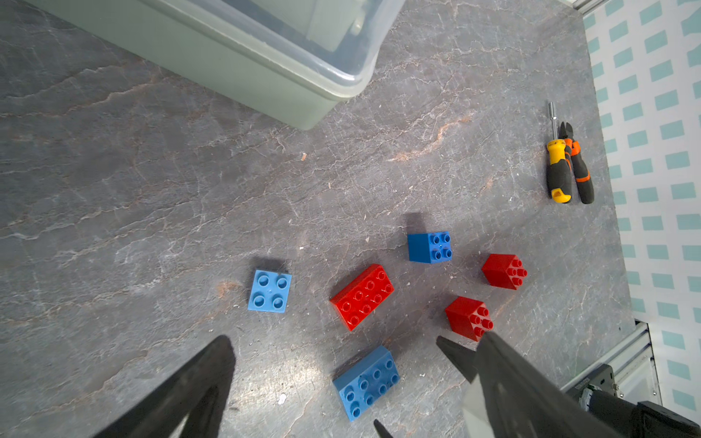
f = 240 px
If the light-blue square brick at (270, 291) and the dark-blue square brick at (430, 247) were accidentally swapped, on which side of the light-blue square brick at (270, 291) would the dark-blue square brick at (430, 247) then be, right or left?
=> Left.
Using column numbers that increase to the right, is the column of the light-blue square brick at (270, 291) the smaller number compared with the dark-blue square brick at (430, 247)?
=> Yes.
